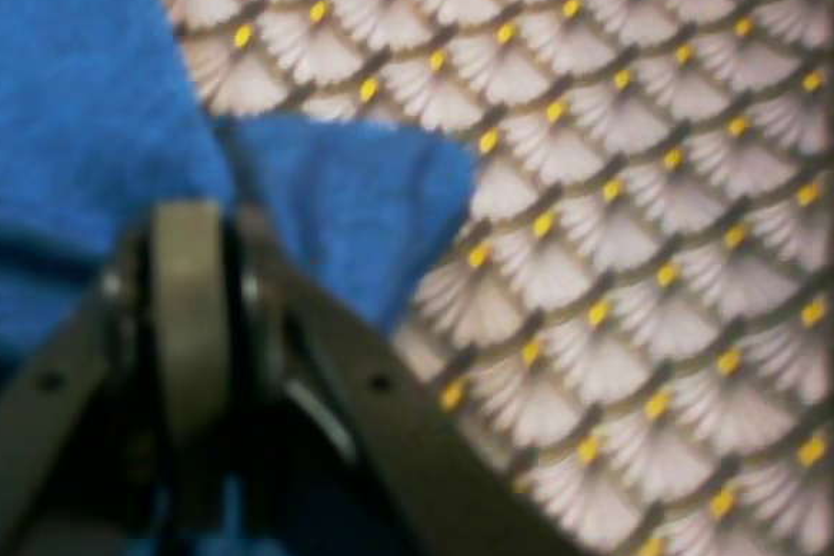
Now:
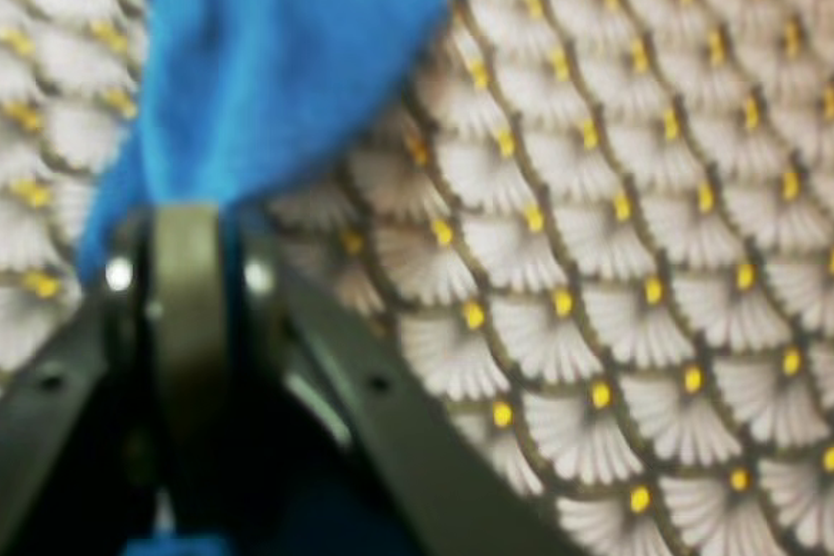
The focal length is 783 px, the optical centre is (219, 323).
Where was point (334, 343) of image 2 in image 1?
on the gripper
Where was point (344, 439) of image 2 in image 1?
on the gripper
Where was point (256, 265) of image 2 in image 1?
on the gripper
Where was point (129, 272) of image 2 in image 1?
on the gripper
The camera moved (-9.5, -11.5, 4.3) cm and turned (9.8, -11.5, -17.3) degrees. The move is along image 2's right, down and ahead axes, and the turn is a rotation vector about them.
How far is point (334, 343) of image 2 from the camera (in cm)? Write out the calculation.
Match in image 1: it moves with the camera, so can't triangulate
Depth ≈ 8.8 cm
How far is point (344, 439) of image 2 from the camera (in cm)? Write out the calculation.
Match in image 1: it moves with the camera, so can't triangulate
Depth ≈ 7.7 cm
